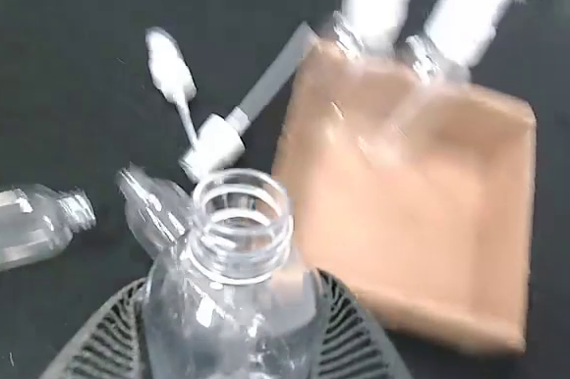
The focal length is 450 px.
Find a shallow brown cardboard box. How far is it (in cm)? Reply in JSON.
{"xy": [416, 215], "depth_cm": 32.1}
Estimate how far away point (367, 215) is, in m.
0.32
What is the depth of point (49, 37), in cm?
34.0
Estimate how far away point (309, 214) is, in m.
0.32
